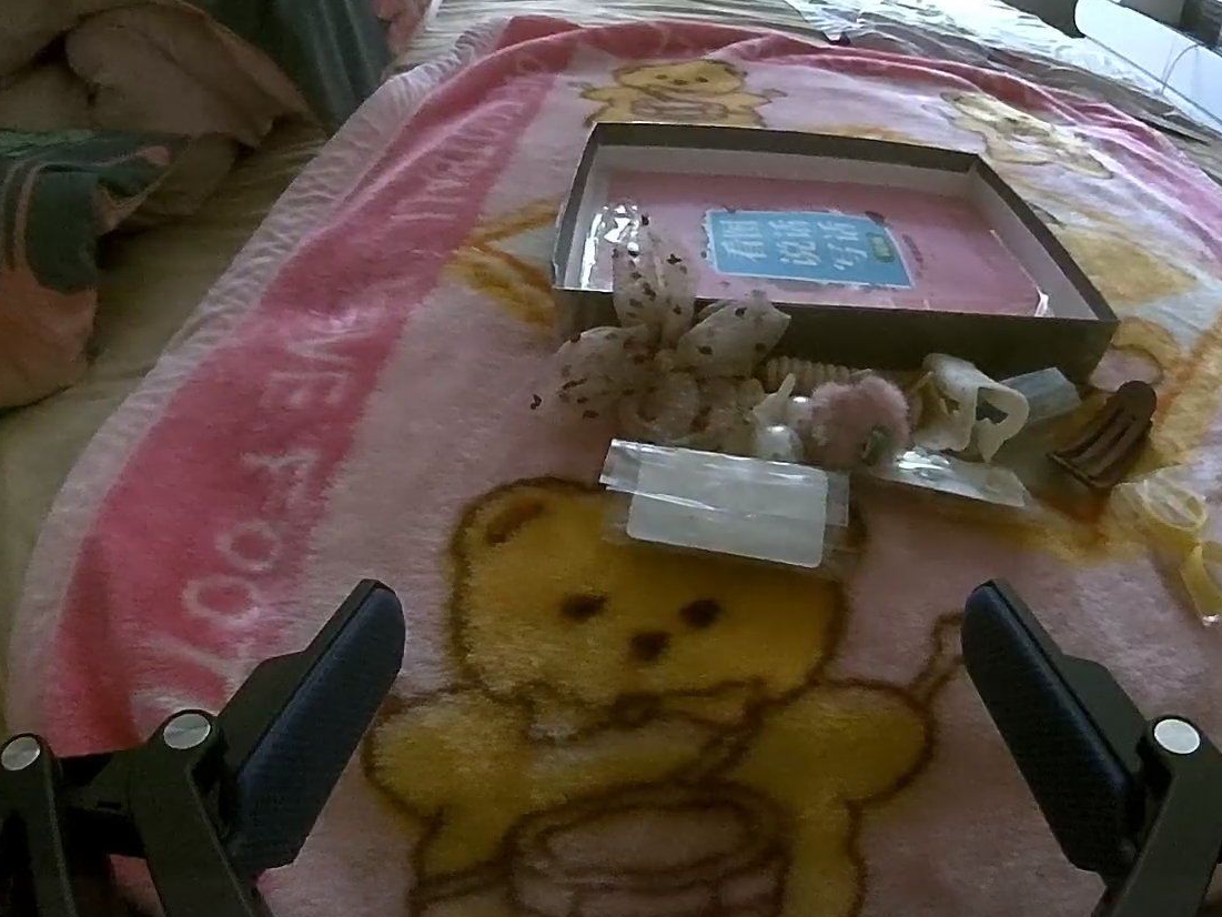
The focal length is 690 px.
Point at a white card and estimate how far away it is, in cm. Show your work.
Location: (730, 500)
Edges: (636, 488), (827, 520)
Size in pixels = √((827 − 636)² + (520 − 488)²) = 194 px
Actual size ≈ 7.0 cm
Distance from the camera = focal length × actual size ÷ size in pixels = 690 × 7.0 ÷ 194 = 24.9 cm
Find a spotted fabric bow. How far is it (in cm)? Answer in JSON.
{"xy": [667, 352], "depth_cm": 28.5}
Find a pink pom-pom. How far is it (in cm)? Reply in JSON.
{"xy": [850, 412], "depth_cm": 25.3}
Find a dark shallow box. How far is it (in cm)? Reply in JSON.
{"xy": [946, 334], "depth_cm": 31.8}
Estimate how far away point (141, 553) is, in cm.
21.7
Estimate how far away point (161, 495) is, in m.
0.242
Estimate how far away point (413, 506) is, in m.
0.255
